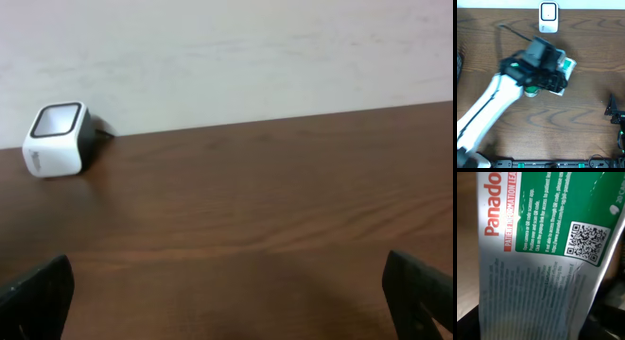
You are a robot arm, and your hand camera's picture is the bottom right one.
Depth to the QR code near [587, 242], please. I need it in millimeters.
Close to 54 millimetres.
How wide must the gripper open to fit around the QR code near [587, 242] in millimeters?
Looks like 13 millimetres.
